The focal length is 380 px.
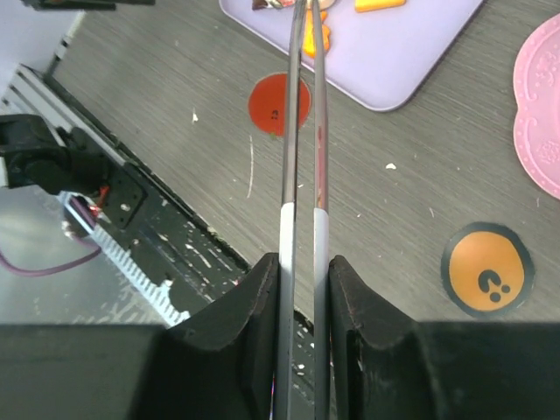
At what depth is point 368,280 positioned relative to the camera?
39.8 centimetres

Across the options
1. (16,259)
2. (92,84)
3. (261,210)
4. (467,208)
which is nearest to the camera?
(467,208)

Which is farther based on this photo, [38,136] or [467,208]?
[38,136]

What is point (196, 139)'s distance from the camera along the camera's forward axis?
1.720ft

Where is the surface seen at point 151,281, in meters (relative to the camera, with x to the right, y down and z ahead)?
(-0.174, 0.098, 0.533)

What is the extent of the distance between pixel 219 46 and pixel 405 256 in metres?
0.368

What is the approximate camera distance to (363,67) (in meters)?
0.419

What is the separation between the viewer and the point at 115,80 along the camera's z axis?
0.608 metres

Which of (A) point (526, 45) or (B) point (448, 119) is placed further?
(B) point (448, 119)

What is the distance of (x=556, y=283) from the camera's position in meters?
0.318

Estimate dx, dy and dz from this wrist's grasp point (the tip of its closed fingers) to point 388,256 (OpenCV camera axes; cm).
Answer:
(10.5, 3.0, 24.2)

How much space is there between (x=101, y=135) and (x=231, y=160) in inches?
9.77

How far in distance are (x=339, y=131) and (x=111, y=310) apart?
0.414m

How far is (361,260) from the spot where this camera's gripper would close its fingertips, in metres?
0.270

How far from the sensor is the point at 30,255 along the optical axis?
672 mm

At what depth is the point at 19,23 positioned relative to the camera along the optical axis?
675 millimetres

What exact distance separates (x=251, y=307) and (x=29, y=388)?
6.1 centimetres

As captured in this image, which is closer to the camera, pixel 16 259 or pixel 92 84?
pixel 92 84

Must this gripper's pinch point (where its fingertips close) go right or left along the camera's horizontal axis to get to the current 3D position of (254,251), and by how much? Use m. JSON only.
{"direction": "left", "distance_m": 0.040}

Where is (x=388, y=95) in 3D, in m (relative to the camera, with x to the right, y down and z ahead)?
(0.118, -0.124, 0.403)

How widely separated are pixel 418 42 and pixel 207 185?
30.5 centimetres

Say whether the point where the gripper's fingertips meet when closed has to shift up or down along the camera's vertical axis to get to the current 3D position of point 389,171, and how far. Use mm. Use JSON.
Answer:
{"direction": "up", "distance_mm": 61}

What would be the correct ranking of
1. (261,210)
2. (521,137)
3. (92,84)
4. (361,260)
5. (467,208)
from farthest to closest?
1. (92,84)
2. (261,210)
3. (361,260)
4. (467,208)
5. (521,137)

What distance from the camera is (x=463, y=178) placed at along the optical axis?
36.3 centimetres

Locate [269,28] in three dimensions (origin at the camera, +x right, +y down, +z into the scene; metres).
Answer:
(-0.013, -0.229, 0.481)

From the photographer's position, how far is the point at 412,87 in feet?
1.276

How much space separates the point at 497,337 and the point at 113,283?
606 mm
